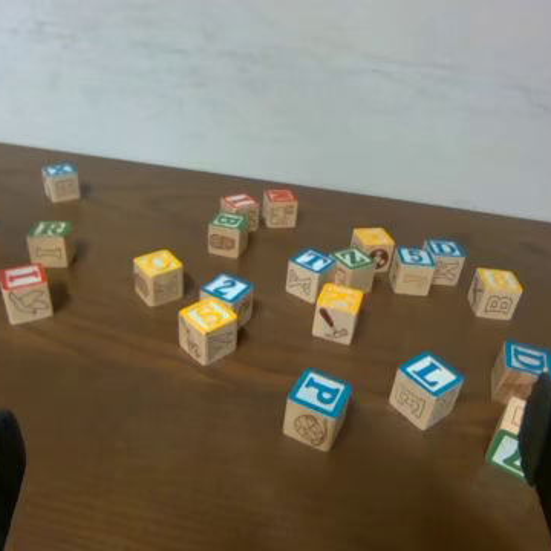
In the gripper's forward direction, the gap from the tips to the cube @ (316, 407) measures 151 mm.
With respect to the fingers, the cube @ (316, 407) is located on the right.
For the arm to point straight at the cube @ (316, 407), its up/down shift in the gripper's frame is 113 mm down.
